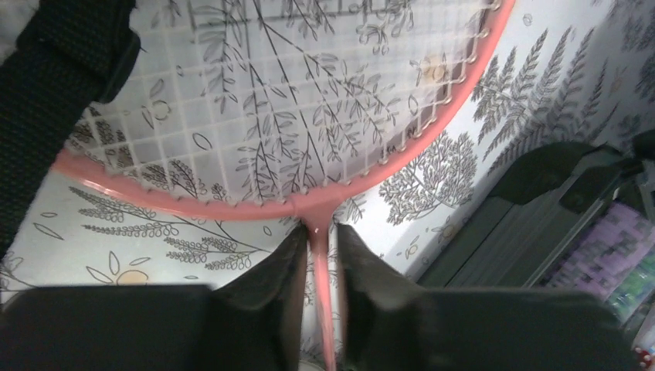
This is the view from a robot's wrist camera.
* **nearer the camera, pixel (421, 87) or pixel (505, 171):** pixel (421, 87)
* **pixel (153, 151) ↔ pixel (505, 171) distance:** 18.6 cm
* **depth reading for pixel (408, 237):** 18.5 cm
